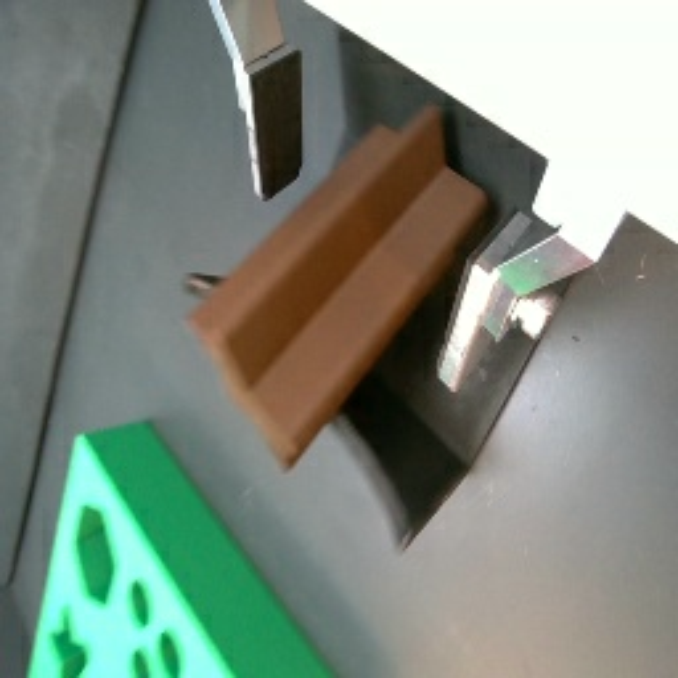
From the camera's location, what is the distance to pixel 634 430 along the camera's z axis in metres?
0.155

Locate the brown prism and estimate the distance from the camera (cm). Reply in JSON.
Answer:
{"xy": [340, 279], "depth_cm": 13.8}

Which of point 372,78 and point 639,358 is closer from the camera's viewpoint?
point 639,358

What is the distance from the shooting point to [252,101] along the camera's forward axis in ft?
0.480

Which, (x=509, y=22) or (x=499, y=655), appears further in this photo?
(x=499, y=655)

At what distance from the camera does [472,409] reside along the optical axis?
0.180 m

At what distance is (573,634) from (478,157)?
14.9cm

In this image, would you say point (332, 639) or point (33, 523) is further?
point (33, 523)

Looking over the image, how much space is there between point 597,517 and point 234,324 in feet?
0.495

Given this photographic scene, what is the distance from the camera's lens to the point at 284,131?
0.159 meters

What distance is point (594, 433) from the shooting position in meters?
0.162

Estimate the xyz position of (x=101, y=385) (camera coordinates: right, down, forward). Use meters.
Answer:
(-0.196, 0.028, 0.353)

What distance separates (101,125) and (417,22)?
32.7 centimetres

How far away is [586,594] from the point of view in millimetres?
165

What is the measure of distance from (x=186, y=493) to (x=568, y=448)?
23.2cm

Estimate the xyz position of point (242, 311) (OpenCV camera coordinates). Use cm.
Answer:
(-2.5, -0.7, 11.7)

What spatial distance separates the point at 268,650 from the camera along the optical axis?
0.740 feet

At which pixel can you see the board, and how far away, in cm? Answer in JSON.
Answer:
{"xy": [133, 586], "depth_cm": 25.2}

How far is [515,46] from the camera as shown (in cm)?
6.6
